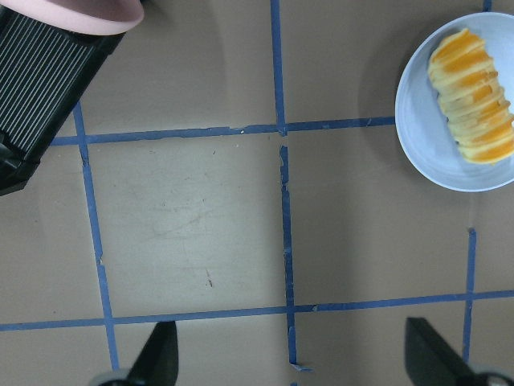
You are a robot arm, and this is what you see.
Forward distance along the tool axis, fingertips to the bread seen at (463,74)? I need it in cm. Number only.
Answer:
25.8
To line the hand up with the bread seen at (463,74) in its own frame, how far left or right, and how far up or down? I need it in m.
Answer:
right 0.203 and up 0.158
